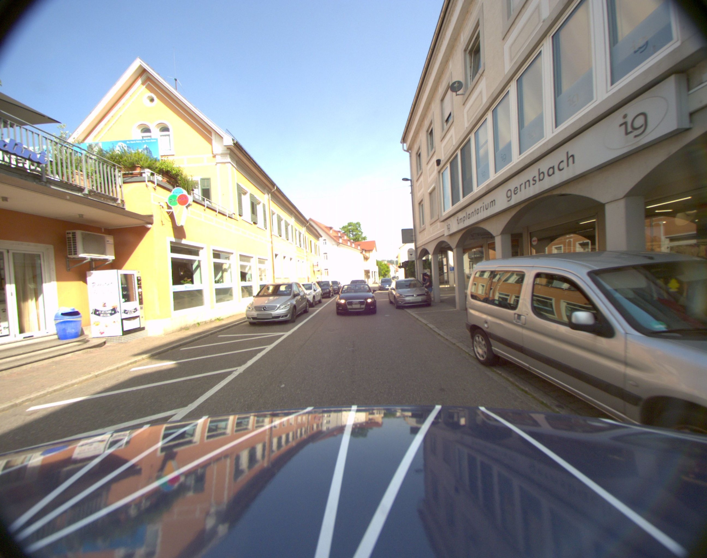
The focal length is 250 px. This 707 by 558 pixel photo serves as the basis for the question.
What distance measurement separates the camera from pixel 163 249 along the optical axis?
791 centimetres

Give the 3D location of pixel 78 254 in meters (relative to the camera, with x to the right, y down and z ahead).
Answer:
(-6.98, -0.69, 6.26)

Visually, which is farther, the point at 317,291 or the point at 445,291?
the point at 445,291

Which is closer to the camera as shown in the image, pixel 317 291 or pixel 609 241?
pixel 609 241

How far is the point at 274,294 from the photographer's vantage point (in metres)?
11.8

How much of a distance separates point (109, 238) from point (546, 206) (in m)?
11.9

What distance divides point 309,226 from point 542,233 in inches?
981

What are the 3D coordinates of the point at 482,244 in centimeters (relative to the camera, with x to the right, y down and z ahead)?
(726, -210, 1409)

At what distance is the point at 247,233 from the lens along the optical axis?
45.9 feet

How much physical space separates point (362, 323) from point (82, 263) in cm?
819

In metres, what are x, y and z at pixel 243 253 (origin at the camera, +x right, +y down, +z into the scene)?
(-6.01, -1.53, 13.43)

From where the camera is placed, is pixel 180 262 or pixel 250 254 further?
pixel 250 254

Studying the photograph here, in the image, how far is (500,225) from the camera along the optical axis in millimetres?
6963

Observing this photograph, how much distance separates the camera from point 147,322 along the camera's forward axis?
7.58 meters

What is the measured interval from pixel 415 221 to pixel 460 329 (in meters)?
11.1

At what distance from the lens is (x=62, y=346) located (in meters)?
6.01

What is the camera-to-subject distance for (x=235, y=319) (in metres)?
11.7

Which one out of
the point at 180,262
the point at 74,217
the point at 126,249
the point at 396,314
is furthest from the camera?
the point at 396,314

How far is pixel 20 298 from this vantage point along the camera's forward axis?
19.3ft

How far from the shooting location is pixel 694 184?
5.15 meters

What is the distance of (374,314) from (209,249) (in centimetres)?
766

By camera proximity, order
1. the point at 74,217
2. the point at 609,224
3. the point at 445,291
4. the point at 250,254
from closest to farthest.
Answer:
the point at 609,224
the point at 74,217
the point at 250,254
the point at 445,291

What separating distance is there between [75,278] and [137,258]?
1.40m
